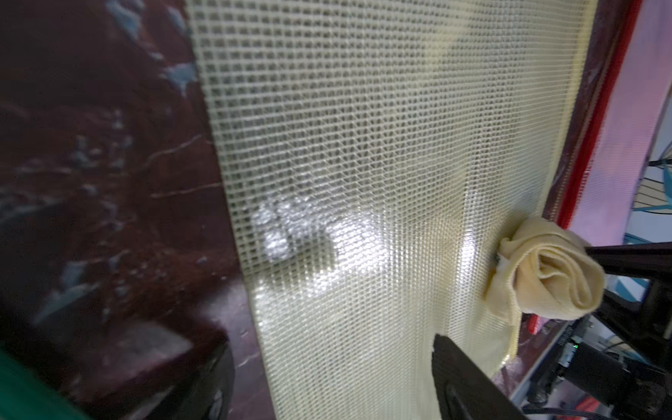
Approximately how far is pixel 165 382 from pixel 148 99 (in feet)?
0.279

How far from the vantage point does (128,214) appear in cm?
7.0

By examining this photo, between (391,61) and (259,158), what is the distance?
6.3 cm

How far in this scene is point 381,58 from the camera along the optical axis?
0.097 m

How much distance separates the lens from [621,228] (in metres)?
0.432

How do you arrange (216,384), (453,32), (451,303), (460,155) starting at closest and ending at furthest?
1. (216,384)
2. (453,32)
3. (460,155)
4. (451,303)

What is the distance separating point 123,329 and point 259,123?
7.1 cm

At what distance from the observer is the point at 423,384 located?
0.645 feet

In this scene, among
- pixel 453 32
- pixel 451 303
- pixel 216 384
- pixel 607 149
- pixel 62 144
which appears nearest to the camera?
pixel 62 144

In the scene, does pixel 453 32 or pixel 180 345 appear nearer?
pixel 180 345

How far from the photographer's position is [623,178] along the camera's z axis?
1.158 ft

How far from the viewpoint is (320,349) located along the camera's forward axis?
0.412 ft

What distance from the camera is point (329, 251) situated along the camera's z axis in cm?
11.2

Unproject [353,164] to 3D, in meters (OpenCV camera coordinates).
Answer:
(0.007, -0.018, 0.106)

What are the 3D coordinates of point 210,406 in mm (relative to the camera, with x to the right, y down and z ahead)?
(-38, 55, 80)

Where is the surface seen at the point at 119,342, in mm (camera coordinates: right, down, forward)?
(-65, 37, 78)

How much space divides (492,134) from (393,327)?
0.395 feet

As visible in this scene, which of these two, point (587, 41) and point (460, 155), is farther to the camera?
point (587, 41)

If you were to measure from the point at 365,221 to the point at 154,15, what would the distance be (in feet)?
0.311

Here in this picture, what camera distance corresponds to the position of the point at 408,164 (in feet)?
0.402

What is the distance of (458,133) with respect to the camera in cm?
13.5

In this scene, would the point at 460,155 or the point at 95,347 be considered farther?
the point at 460,155

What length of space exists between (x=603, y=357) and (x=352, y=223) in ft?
1.745
